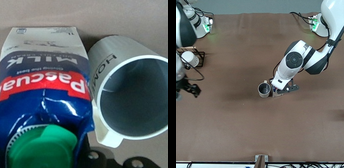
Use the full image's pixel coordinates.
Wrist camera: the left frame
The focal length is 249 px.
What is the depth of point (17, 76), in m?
0.135
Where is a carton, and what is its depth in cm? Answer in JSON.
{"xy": [38, 81], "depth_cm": 12.7}
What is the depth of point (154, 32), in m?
0.299
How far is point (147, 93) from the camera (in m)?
0.273
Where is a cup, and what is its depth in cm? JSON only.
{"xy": [141, 97], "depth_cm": 27.8}
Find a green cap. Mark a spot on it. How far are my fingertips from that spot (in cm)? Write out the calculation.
Where the fingertips would meet: at (44, 145), depth ≈ 16.4 cm
Green cap: at (42, 161), depth ≈ 11.0 cm
Forward = object depth - fingertip depth = 11.0 - 16.4 = -5.4 cm
Right of the fingertips ≈ 0.2 cm
Down from the fingertips ≈ -1.3 cm
Distance = √(forward² + right² + down²) = √((-5.4)² + 0.2² + (-1.3)²) = 5.6 cm
